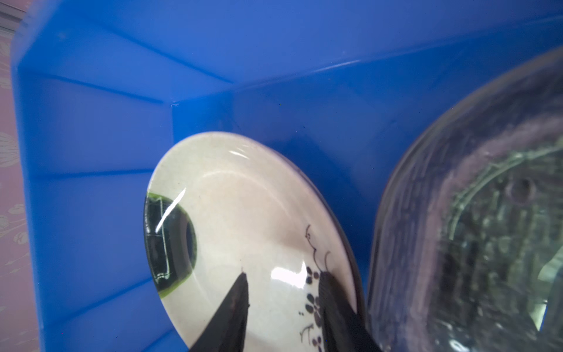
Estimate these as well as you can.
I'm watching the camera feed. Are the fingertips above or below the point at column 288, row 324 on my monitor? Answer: above
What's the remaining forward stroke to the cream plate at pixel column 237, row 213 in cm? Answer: 4.3
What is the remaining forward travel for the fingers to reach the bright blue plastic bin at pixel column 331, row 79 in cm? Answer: 5.9
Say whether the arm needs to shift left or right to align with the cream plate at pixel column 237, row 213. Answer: left
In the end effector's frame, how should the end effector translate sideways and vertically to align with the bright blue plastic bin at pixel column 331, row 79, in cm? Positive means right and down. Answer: (2.7, -8.2)
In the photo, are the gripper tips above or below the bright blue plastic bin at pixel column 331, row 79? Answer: below
